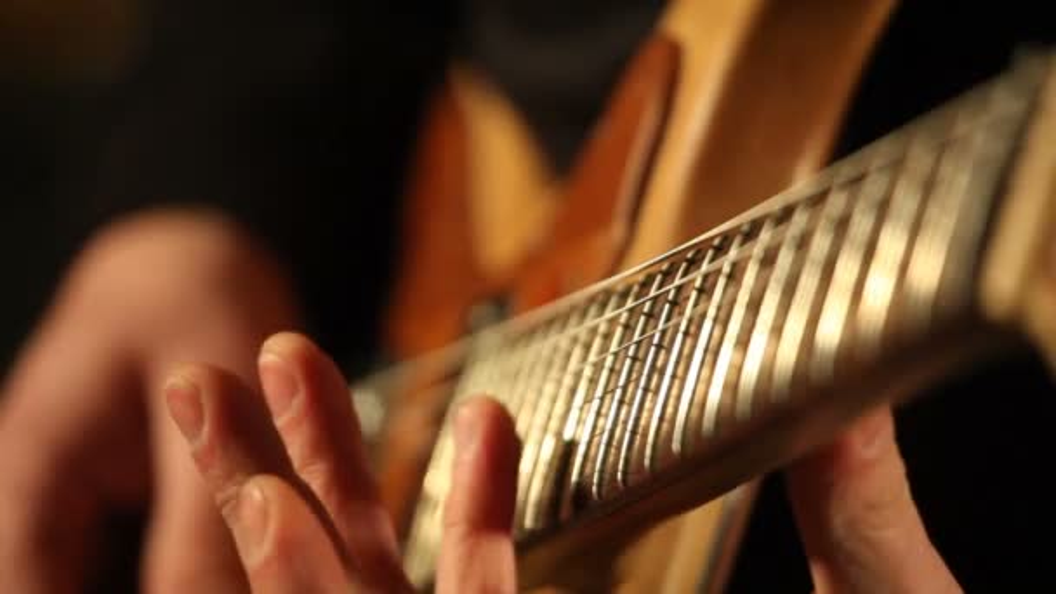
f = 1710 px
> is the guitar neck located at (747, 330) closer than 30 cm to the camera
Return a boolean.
false
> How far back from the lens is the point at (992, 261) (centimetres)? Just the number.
49
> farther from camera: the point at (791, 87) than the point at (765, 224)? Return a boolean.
true
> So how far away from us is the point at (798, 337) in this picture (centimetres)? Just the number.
56
